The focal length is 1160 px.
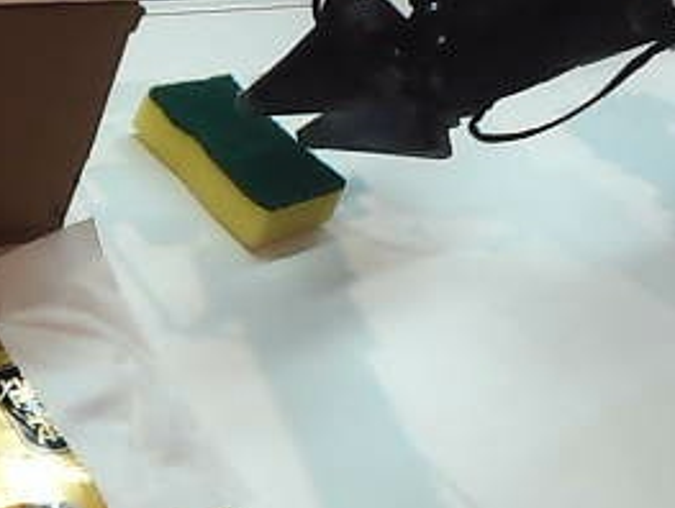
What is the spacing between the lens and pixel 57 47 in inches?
14.91

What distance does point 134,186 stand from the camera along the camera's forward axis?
24.31 inches

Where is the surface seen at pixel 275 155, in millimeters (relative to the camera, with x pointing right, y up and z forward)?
(-34, 54, 646)

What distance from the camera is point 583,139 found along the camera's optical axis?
910 mm

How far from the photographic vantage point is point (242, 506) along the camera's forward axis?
1.583 ft

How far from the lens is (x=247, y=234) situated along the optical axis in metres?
0.616

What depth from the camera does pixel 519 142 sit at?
859mm

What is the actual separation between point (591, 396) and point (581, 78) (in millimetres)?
403

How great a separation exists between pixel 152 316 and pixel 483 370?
0.621 ft

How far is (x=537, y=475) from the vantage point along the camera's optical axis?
1.929ft

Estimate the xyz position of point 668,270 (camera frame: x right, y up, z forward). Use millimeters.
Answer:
(216, -13, 815)

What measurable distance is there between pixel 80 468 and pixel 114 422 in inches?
1.19

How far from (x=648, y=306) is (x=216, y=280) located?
30.9cm

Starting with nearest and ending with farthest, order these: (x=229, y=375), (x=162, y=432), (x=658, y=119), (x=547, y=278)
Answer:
(x=162, y=432) → (x=229, y=375) → (x=547, y=278) → (x=658, y=119)

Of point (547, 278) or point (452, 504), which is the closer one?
point (452, 504)

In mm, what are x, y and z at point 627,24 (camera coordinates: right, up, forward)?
(126, 100, 557)

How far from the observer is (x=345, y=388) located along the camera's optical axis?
0.571 m

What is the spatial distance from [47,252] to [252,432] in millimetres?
138

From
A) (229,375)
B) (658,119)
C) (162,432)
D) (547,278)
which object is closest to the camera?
(162,432)

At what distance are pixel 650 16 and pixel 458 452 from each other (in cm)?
21.4

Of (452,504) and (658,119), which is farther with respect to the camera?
(658,119)

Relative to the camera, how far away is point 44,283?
1.405 feet
